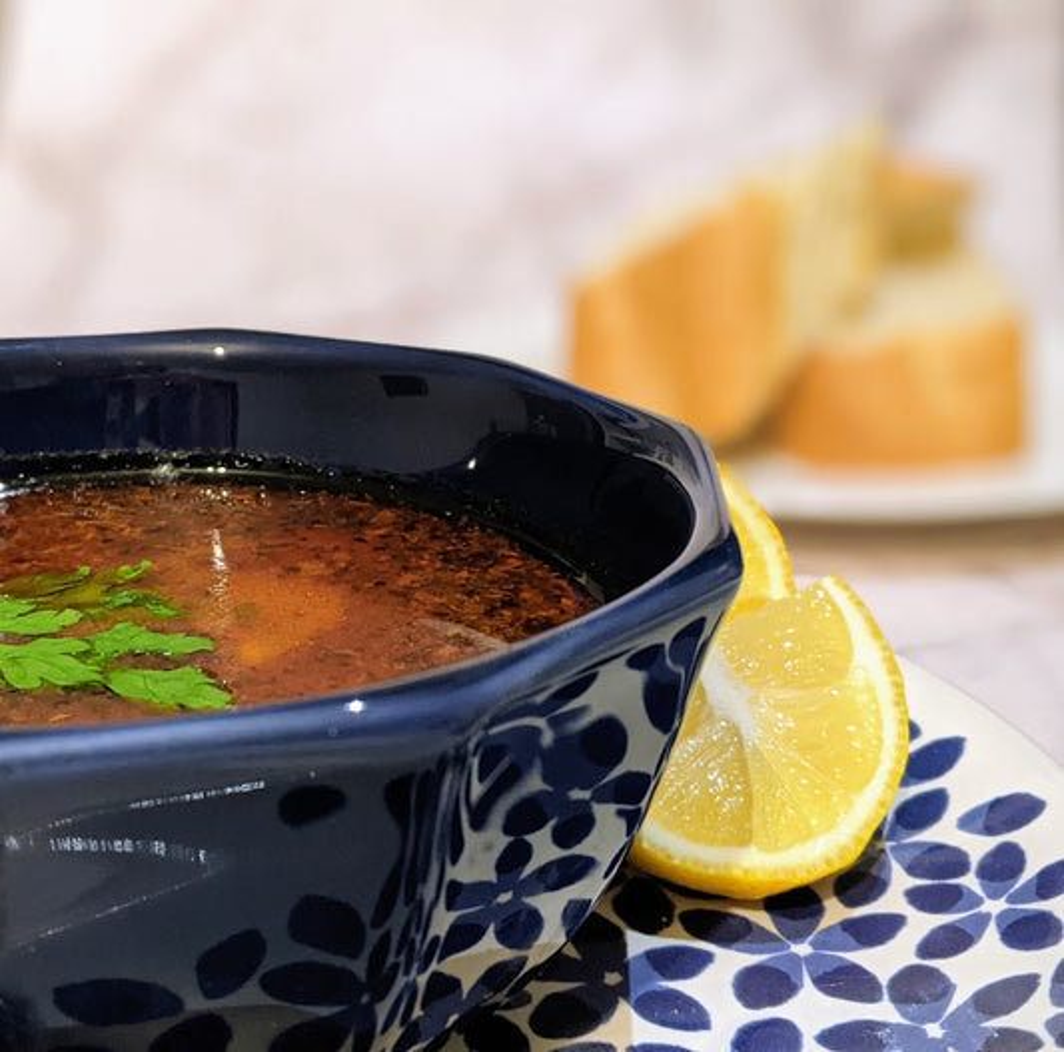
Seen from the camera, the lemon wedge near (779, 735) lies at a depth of 47 centimetres.
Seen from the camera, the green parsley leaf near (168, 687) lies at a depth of 41 centimetres.
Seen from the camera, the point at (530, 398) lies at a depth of 46 centimetres.
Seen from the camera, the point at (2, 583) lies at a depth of 46 centimetres.
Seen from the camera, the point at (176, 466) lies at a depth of 48 centimetres.
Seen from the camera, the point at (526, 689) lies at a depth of 38 centimetres.
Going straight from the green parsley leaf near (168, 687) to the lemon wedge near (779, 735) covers 11 centimetres.
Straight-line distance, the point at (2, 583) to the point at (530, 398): 9 centimetres.
